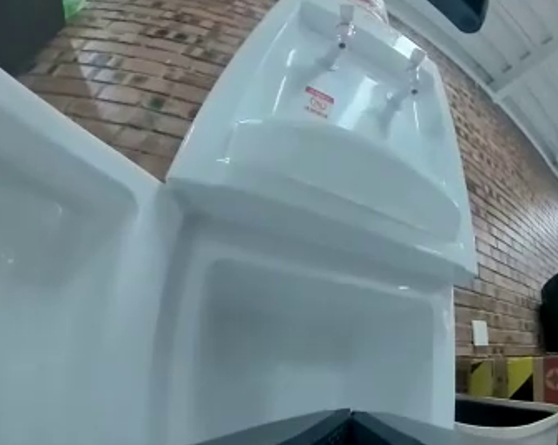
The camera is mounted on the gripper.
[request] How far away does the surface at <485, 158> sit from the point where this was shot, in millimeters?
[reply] Roughly 1081 millimeters from the viewpoint.
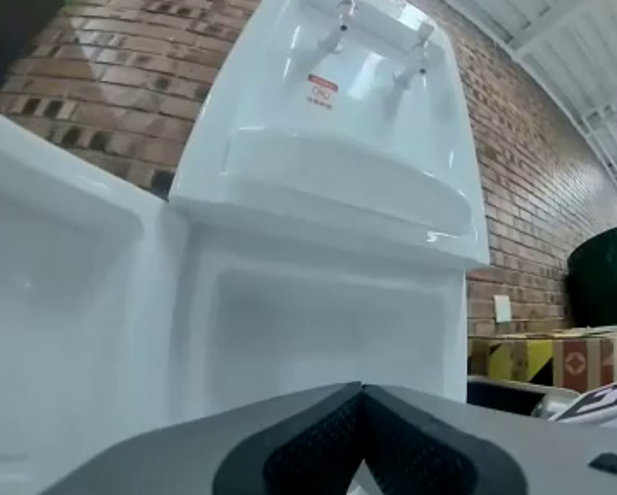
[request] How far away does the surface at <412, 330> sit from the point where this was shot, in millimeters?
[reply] Roughly 232 millimeters from the viewpoint.
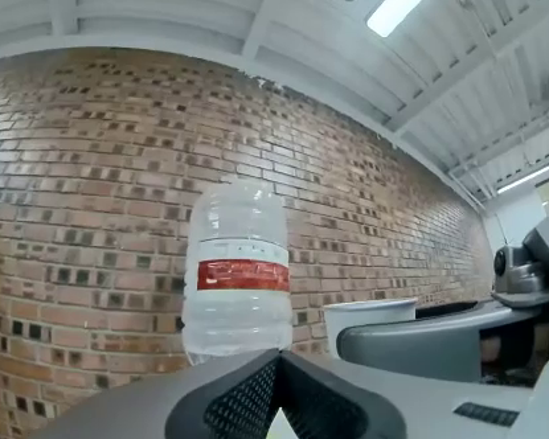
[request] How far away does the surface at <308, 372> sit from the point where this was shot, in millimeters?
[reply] Roughly 71 millimeters from the viewpoint.
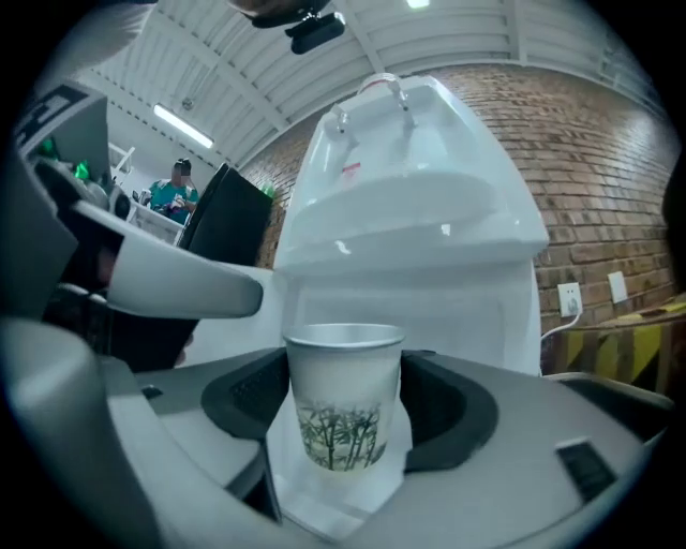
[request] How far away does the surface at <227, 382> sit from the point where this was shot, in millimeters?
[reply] Roughly 42 millimeters from the viewpoint.
